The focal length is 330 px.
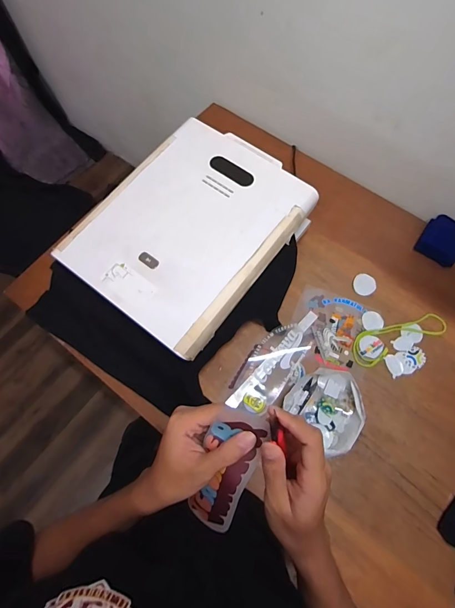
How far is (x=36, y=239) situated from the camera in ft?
4.708

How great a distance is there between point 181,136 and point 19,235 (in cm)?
92.5

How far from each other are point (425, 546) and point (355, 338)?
454 millimetres

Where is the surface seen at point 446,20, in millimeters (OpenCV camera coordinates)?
(532, -688, 797)

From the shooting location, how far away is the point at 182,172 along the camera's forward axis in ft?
2.618

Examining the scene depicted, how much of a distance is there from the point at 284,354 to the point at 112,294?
42.9 centimetres

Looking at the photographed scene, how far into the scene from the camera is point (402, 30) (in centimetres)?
87.8

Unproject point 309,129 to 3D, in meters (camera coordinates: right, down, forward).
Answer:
(0.271, -0.574, 1.080)

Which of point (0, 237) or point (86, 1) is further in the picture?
point (86, 1)

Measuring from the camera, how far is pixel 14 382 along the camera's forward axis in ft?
5.096

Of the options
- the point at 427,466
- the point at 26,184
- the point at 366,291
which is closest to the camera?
the point at 427,466

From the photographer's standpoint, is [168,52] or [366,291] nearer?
[366,291]

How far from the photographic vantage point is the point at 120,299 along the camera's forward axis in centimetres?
69.6

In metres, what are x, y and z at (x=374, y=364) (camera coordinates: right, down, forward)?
(0.362, 0.149, 0.807)

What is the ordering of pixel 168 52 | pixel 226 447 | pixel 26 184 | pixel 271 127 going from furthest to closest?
pixel 168 52 → pixel 26 184 → pixel 271 127 → pixel 226 447

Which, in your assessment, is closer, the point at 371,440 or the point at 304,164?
the point at 371,440

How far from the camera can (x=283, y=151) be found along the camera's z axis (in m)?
1.027

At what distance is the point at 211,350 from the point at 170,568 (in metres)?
0.449

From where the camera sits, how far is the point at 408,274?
2.918ft

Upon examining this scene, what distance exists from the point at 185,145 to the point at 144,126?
4.433ft

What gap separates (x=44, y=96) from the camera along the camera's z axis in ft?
6.378

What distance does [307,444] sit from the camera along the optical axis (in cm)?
28.0

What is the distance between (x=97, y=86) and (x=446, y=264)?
2012 mm
